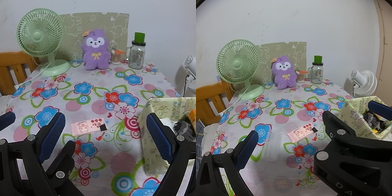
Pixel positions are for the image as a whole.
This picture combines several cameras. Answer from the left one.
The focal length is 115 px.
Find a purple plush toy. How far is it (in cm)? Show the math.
Location: (96, 50)
Endpoints: (82, 51), (108, 48)
Apparent span = √((108 - 82)² + (51 - 48)²) = 26 px
Physical span ≈ 13.2 cm
Distance from the camera = focal length · physical span / apparent span = 115 · 13.2 / 26 = 58.4 cm
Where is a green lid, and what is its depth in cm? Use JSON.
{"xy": [139, 38], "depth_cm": 49.7}
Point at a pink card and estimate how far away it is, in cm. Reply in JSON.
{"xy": [88, 125], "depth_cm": 28.2}
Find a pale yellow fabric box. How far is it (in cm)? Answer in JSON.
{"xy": [180, 103], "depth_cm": 24.0}
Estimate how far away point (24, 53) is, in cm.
56.3
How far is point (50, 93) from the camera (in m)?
0.403
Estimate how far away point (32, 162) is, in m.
0.045
